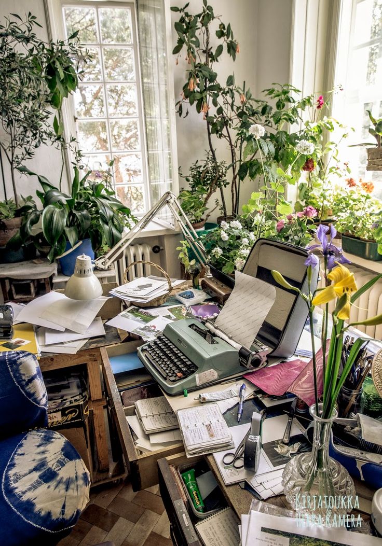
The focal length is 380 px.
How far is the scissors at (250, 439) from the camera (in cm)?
87.3
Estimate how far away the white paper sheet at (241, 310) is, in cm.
120.6
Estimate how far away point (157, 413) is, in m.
1.08
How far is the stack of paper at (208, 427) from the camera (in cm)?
94.6
